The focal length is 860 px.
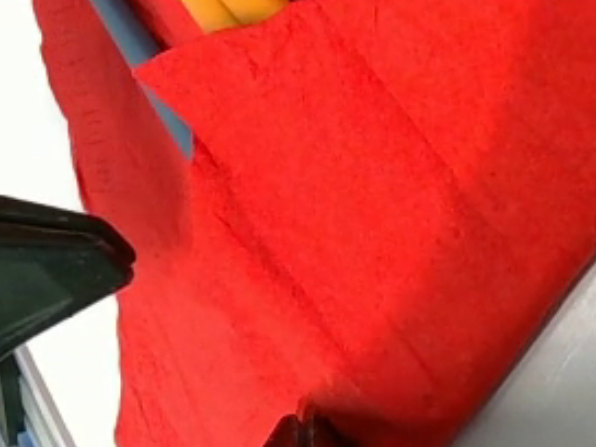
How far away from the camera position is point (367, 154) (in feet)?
0.365

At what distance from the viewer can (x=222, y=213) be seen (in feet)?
0.468

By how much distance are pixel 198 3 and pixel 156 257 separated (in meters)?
0.072

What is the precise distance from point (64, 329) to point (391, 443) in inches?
8.37

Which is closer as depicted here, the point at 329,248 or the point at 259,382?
the point at 329,248

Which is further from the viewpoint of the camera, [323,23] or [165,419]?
[165,419]

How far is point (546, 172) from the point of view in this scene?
0.089 m

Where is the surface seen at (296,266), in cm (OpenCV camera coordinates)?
(0.0, 0.7, 13.1)

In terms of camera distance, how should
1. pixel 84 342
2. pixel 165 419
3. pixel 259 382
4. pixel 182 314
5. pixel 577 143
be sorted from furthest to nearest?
pixel 84 342
pixel 165 419
pixel 182 314
pixel 259 382
pixel 577 143

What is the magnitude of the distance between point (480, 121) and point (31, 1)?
0.526ft

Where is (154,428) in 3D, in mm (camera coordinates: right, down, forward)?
(-37, 52, 216)

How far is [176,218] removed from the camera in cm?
18.1

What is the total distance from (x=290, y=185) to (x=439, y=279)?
0.030 meters

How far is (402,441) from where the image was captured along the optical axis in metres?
0.123

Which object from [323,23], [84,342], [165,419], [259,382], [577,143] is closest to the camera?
[577,143]

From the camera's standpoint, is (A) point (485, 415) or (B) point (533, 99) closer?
(B) point (533, 99)

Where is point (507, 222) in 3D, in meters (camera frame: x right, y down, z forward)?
(0.023, 0.000, 0.095)

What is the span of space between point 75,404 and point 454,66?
0.871 ft

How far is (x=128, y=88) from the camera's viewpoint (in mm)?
189

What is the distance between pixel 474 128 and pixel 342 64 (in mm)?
22

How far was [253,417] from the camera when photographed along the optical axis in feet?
0.542

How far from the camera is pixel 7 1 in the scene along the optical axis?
0.267 m

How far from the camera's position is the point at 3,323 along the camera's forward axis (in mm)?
174
